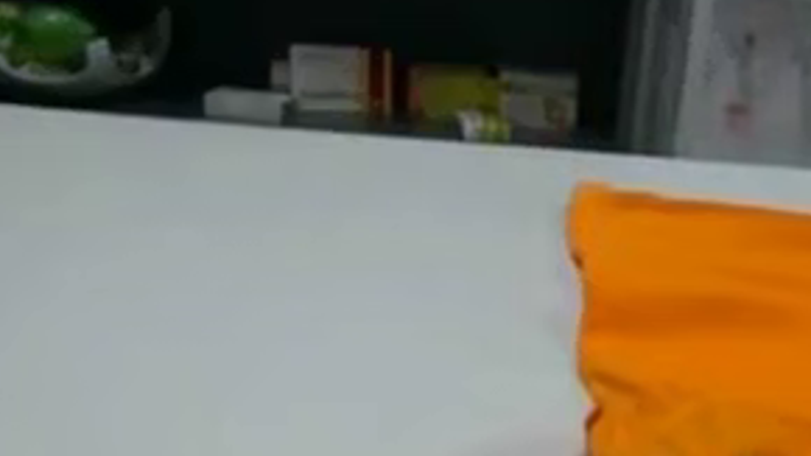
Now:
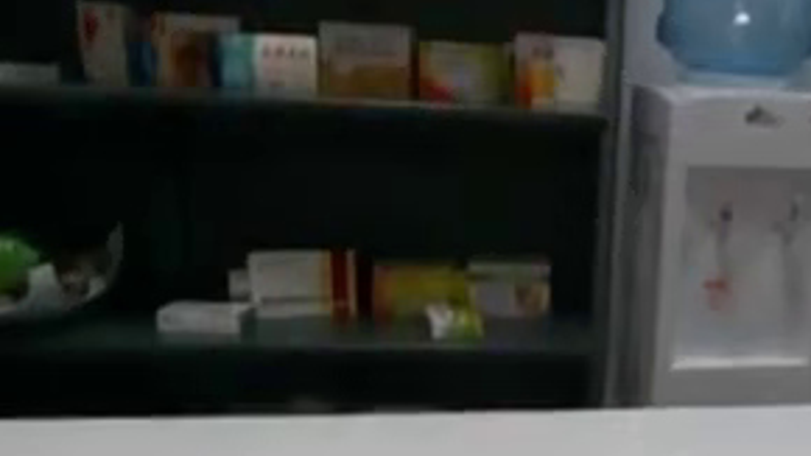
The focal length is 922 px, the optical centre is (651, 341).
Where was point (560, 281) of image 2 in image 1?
[587, 97]
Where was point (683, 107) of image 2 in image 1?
out of view
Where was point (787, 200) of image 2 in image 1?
[810, 30]
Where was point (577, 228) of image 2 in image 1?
[606, 46]
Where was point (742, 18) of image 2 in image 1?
out of view
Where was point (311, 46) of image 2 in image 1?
out of view
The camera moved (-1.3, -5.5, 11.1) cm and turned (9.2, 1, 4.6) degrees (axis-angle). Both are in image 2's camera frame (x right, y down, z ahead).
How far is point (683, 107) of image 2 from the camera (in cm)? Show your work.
Same point in image 1: out of view, so can't triangulate
Depth ≈ 134.5 cm
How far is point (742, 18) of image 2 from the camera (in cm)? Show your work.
Same point in image 1: out of view, so can't triangulate
Depth ≈ 141.5 cm
